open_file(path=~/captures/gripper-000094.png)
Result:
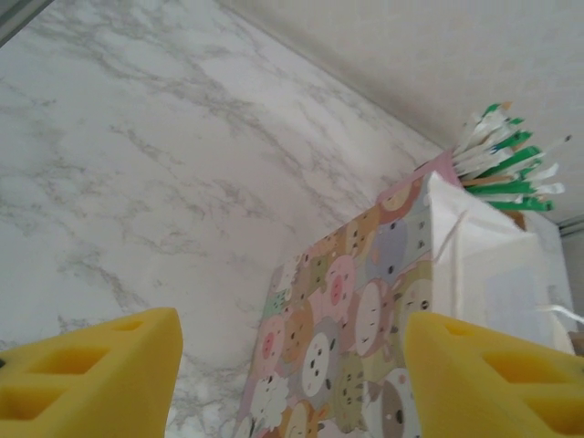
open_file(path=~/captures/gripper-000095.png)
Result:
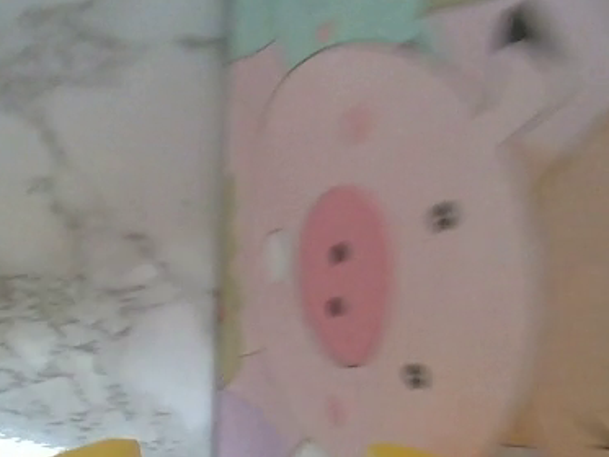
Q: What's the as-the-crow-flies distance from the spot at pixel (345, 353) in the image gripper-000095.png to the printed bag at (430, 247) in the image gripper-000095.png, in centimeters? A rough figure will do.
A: 3cm
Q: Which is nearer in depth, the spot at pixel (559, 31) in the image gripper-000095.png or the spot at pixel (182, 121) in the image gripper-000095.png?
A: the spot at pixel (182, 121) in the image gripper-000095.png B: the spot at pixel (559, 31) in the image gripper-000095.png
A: B
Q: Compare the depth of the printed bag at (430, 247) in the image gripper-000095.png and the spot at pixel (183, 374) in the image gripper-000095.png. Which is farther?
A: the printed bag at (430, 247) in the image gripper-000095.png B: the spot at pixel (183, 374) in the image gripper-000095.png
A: B
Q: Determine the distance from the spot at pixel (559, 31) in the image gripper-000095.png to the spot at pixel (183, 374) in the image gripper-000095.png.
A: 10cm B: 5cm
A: A
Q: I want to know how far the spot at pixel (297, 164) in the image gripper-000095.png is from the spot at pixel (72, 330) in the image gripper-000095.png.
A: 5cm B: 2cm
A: A
